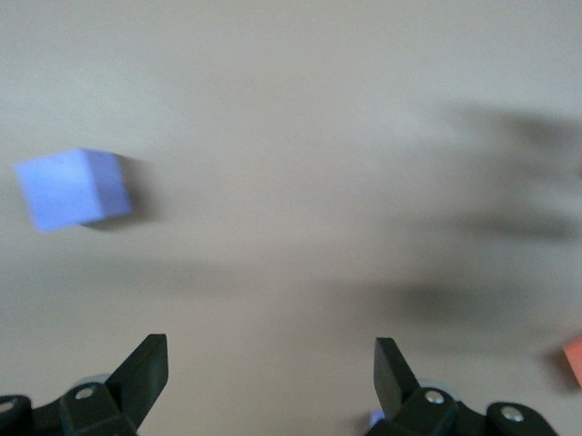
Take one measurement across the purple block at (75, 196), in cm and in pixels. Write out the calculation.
Real size: about 6.2 cm
Edge pixels: (64, 152), (82, 223)
Apparent size = sqrt((82 - 64)^2 + (223 - 152)^2) = 73 px
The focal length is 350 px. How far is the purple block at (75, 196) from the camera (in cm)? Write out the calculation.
Depth = focal length * real size / apparent size = 350 * 6.2 / 73 = 29.7 cm
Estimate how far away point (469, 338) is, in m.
0.395
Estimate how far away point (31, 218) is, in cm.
35.7
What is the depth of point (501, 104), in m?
0.359
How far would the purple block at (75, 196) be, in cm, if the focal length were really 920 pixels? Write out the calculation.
Depth = focal length * real size / apparent size = 920 * 6.2 / 73 = 78.1 cm
